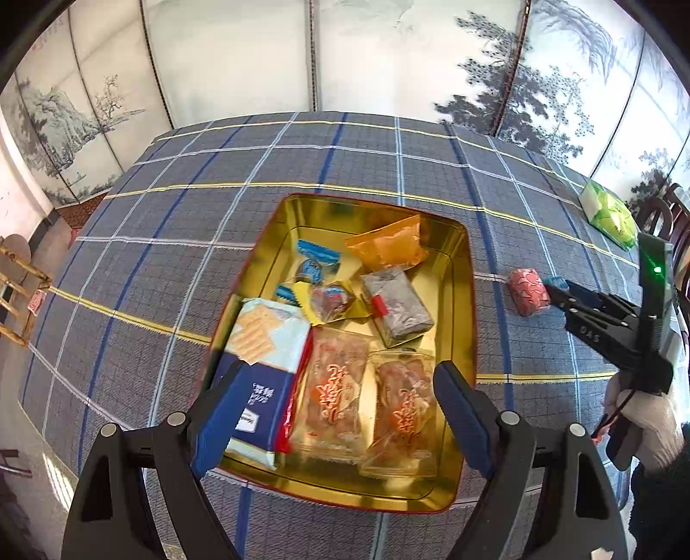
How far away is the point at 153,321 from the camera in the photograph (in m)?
0.221

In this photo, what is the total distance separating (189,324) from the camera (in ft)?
0.725

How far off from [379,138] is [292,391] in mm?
414

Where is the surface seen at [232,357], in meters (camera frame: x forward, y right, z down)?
(0.174, -0.079, 0.046)

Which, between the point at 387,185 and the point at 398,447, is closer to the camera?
the point at 398,447

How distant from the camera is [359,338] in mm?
195

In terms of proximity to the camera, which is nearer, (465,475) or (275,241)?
(465,475)

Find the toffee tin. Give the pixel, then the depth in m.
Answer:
(468, 302), 0.191 m

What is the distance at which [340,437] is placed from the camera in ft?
0.537

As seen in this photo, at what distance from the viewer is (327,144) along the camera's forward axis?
379 mm

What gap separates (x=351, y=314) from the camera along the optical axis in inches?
8.64

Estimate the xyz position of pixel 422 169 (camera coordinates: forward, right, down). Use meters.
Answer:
(0.349, 0.117, -0.183)

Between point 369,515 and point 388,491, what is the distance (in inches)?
0.97

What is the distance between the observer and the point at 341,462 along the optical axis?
161 millimetres

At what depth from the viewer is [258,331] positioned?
18.6 cm

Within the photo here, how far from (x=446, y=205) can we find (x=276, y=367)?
0.898 ft

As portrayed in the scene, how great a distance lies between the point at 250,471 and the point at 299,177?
33.4 centimetres

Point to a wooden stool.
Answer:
[26,266]

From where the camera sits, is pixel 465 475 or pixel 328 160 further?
pixel 328 160
